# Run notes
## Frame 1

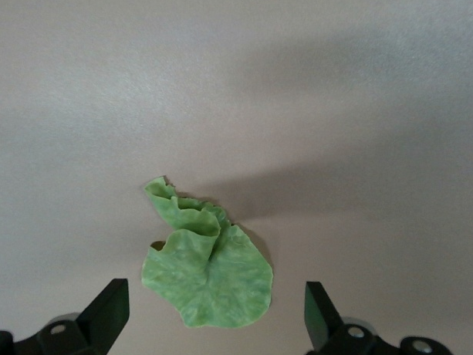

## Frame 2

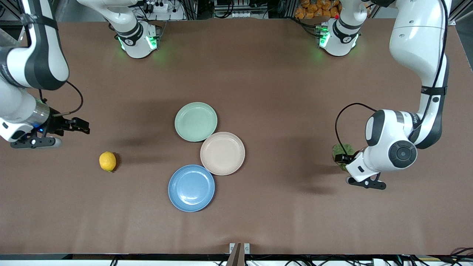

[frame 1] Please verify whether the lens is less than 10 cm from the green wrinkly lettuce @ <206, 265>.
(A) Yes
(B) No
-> B
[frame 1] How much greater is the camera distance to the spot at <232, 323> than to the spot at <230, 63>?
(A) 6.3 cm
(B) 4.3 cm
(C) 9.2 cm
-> A
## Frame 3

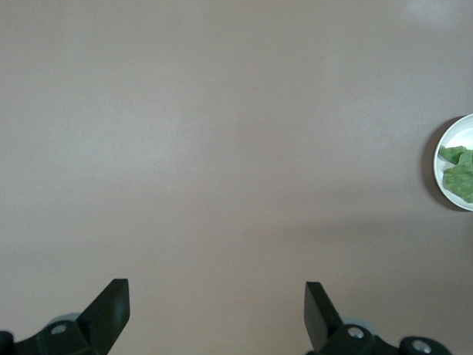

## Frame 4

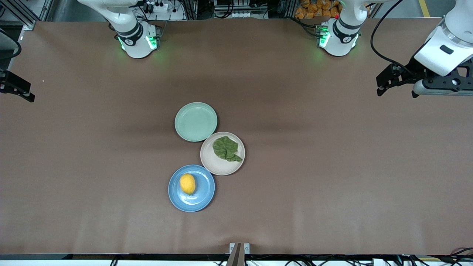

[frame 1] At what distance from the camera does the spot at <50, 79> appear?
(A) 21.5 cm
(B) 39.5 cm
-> A
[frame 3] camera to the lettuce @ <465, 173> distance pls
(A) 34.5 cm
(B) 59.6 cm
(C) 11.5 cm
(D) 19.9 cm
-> B
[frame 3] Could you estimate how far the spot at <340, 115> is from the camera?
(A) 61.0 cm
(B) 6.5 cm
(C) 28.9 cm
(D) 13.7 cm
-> A
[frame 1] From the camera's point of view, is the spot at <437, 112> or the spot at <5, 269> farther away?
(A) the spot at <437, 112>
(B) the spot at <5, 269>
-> B
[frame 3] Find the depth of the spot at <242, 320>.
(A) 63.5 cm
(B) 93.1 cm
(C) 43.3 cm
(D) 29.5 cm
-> A
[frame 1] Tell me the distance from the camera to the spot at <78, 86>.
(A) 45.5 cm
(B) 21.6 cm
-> B
